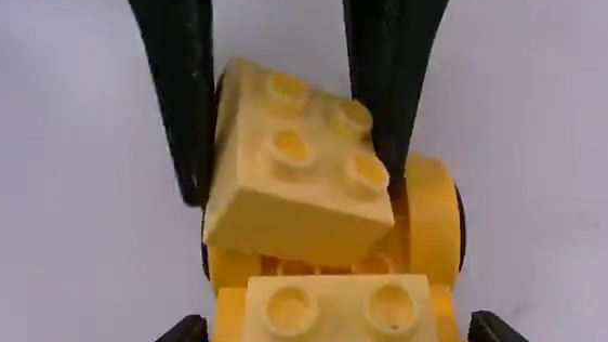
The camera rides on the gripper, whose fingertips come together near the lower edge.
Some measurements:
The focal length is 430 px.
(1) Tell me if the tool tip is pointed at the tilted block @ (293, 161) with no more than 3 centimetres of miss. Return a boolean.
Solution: false
